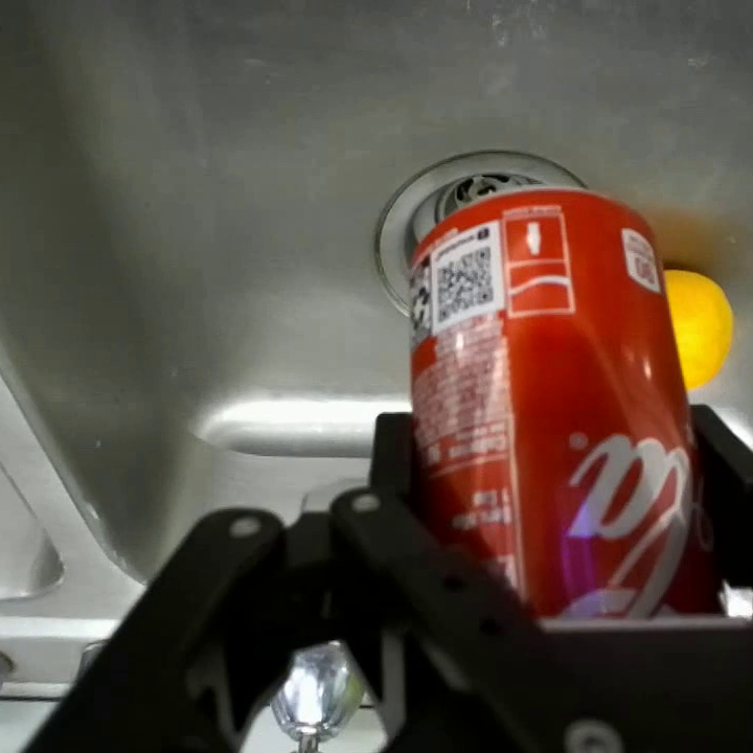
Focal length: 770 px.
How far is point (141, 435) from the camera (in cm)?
38.8
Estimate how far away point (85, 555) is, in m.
0.353
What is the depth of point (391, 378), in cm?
43.1
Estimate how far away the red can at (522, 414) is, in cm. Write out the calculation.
Real size ~ 5.1 cm
Edges: (415, 432), (685, 389)
Size in pixels = sqrt((685 - 415)**2 + (432 - 389)**2) = 273 px
Distance = focal length * real size / size in pixels = 770 * 5.1 / 273 = 14.4 cm
